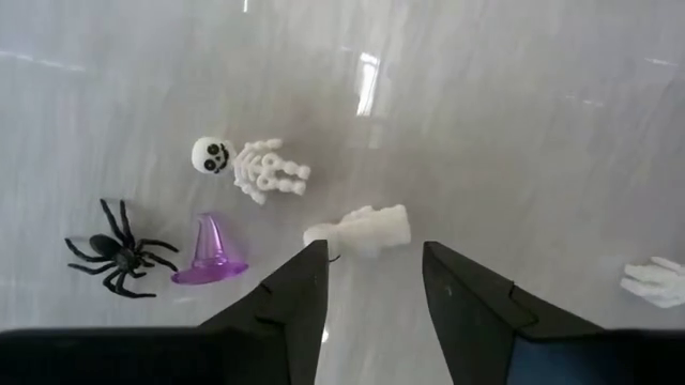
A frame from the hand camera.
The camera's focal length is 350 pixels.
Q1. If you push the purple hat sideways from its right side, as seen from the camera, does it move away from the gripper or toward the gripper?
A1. Away from the gripper.

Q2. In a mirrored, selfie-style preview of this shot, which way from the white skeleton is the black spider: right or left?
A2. Right.

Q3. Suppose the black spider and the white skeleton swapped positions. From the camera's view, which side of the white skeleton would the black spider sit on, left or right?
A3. Right.

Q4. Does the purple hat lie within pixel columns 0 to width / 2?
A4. Yes.

